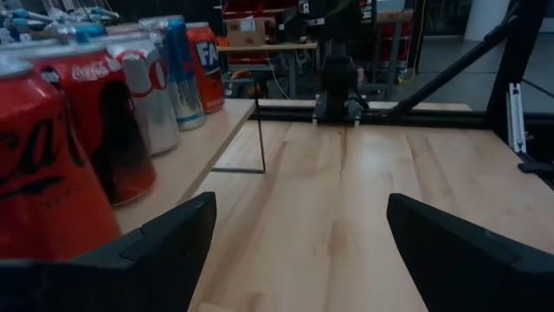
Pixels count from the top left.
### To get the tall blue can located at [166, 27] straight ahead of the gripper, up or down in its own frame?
Up.

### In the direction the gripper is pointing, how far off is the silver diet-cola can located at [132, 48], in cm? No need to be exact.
About 18cm.

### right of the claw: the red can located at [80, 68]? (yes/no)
No.

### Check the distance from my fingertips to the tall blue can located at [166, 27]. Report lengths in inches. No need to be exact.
About 12in.

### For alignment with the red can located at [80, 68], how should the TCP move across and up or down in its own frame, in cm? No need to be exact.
14cm to the left, 5cm up.

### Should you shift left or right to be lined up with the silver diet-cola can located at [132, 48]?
Left.

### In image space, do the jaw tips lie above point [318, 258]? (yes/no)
Yes.

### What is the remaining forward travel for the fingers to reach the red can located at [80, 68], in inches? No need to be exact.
About 4in.

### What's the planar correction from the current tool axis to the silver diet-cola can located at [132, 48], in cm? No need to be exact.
15cm to the left, 6cm up.

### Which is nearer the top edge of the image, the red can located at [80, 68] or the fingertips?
The red can located at [80, 68].

